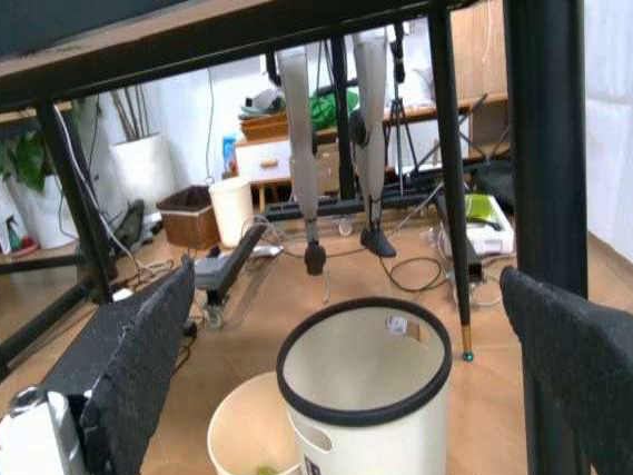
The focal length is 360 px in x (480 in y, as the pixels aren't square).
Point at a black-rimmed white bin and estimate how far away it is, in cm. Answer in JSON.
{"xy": [363, 372], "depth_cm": 58.9}
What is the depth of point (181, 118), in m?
2.719
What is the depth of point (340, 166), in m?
1.911
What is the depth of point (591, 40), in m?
1.306
